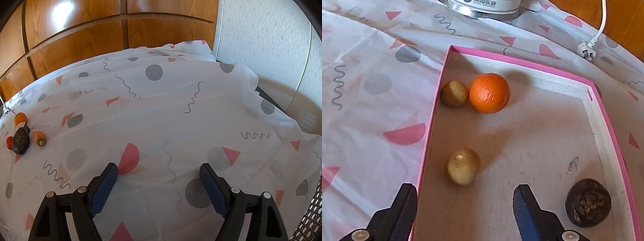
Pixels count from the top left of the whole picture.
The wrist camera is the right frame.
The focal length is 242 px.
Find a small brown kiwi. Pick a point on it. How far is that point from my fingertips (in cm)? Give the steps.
Where the fingertips would meet: at (463, 188), depth: about 13.1 cm
Small brown kiwi: at (454, 93), depth: about 21.9 cm
Forward = object depth - fingertip depth = 21.9 - 13.1 = 8.8 cm
Right of the fingertips: about -0.8 cm
Down from the fingertips: about -6.4 cm
Total distance = sqrt(forward^2 + right^2 + down^2) = sqrt(8.8^2 + (-0.8)^2 + (-6.4)^2) = 10.9 cm
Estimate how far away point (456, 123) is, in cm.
22.1
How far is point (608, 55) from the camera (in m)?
0.402
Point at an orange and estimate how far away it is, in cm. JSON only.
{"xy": [490, 93], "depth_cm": 21.3}
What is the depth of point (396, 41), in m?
0.281
